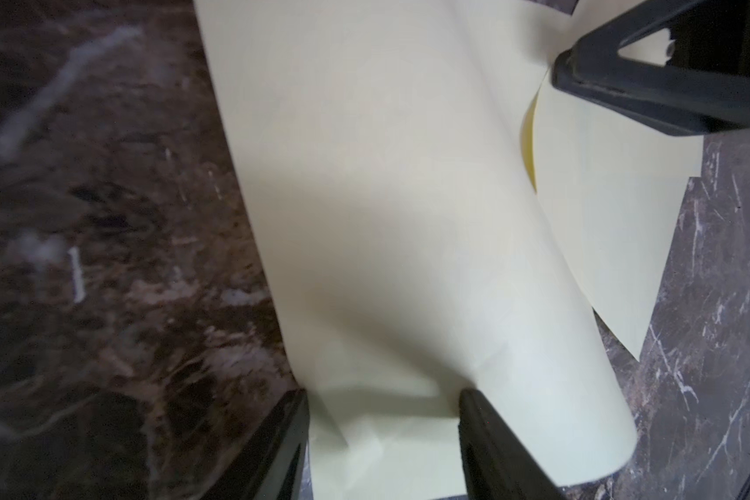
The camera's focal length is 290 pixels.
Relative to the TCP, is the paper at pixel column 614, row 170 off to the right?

Yes.

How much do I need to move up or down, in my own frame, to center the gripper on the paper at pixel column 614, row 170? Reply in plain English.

Relative to where the jaws point in the wrist view, the paper at pixel column 614, row 170 is 0.04 m up.

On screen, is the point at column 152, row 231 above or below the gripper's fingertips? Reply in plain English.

The point at column 152, row 231 appears above the gripper's fingertips in the camera image.

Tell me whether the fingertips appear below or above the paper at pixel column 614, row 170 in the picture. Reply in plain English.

In the picture, the fingertips are below the paper at pixel column 614, row 170.

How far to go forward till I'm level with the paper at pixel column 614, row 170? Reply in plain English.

The gripper's remaining advance to be level with the paper at pixel column 614, row 170 is 0.12 m.

